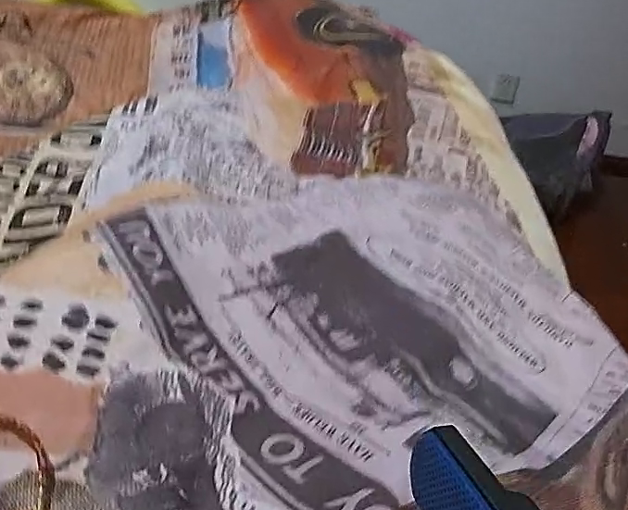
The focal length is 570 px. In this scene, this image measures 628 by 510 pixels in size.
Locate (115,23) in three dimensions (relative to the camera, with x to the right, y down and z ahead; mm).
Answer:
(-277, -347, 761)

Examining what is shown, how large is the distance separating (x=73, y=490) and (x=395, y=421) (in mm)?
123

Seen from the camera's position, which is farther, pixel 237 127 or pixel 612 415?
pixel 237 127

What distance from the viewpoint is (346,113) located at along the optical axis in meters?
0.623

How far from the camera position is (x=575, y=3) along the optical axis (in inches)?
58.39

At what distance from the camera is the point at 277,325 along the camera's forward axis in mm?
271

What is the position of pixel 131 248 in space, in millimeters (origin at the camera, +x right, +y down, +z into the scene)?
(-89, -3, 269)

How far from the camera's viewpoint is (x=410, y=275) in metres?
0.320

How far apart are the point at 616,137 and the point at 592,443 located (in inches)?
75.01

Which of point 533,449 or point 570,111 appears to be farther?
point 570,111

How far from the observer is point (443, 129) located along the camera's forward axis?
59.3cm

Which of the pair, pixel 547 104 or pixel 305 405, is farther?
pixel 547 104

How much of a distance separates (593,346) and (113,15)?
30.64 inches

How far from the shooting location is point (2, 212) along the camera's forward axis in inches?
13.14

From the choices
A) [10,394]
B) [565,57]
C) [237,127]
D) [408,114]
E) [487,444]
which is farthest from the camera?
[565,57]

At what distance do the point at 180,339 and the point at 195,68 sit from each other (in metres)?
0.565

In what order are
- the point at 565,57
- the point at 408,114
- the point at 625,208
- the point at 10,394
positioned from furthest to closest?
the point at 625,208 > the point at 565,57 > the point at 408,114 > the point at 10,394

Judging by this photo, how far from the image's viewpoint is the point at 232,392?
0.740 ft

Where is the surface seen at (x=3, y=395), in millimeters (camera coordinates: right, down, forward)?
(-116, 54, 190)

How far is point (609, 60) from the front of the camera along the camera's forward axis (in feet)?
5.281

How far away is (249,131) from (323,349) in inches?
10.57

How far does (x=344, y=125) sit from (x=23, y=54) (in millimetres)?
400

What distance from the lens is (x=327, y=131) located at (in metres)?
0.563
